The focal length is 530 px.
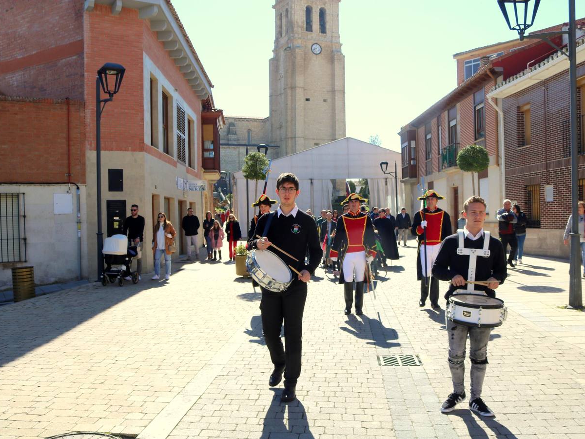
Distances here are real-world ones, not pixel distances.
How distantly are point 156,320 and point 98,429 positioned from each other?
4.24 meters

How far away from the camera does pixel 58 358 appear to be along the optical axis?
5843 millimetres

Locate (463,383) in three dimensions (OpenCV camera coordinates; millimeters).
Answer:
(1351, 1293, 4199)

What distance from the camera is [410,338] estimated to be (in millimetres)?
6585

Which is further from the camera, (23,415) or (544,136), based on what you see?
(544,136)

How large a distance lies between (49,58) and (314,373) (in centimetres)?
1347

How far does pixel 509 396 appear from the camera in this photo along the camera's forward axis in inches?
172

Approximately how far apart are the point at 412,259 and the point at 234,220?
621 centimetres

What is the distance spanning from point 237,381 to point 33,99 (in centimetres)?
1114

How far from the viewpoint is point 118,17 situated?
1440cm

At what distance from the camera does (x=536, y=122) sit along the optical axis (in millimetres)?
18083

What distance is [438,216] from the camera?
28.9ft

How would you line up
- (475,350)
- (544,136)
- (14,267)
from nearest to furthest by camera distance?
1. (475,350)
2. (14,267)
3. (544,136)

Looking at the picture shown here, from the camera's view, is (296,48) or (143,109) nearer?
(143,109)

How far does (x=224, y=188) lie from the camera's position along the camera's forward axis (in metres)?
72.6

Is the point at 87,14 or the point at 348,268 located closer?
the point at 348,268

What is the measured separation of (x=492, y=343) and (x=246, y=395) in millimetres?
3091

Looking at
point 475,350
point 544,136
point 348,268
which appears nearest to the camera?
point 475,350

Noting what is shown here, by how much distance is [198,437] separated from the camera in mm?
3652

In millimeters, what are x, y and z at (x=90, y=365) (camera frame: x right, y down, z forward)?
(-2081, 1505, 5531)

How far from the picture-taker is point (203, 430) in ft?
12.4

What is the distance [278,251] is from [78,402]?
2.05m

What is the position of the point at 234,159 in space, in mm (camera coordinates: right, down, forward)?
(-8602, -8902, 79698)
